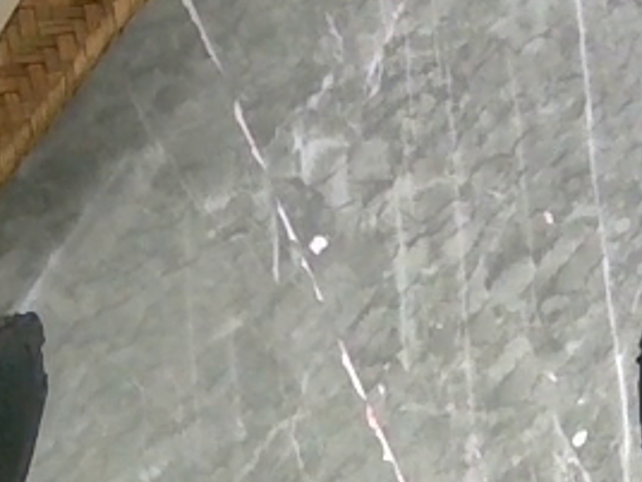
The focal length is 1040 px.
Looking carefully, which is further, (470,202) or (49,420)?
(470,202)

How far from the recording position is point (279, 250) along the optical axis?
393 mm

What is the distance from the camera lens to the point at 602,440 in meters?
0.442

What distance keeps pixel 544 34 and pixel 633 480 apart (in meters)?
0.202

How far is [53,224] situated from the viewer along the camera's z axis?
359 millimetres

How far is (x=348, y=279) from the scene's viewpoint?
40.3 centimetres

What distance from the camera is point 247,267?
38.7 cm

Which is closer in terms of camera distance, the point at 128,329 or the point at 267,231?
the point at 128,329

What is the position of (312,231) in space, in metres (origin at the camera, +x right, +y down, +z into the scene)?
(-0.003, -0.004, 0.400)

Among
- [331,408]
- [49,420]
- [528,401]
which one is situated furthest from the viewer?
[528,401]

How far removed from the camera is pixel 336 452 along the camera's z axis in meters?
0.389

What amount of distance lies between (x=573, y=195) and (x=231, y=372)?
0.585ft

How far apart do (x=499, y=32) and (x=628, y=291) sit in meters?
0.130

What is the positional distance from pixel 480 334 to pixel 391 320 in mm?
41

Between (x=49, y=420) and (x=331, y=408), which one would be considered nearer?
(x=49, y=420)

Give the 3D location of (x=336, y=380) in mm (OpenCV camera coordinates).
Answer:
(6, 52, 394)

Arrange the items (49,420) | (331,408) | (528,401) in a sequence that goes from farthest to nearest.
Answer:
1. (528,401)
2. (331,408)
3. (49,420)

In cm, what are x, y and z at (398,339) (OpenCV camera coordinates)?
(3.1, 3.8, 40.8)

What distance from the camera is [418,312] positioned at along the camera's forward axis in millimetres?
413

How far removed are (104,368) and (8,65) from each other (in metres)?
0.109

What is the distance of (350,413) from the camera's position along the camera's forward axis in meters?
0.394

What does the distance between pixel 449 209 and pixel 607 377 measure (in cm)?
10.4

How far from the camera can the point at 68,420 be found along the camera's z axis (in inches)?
13.83
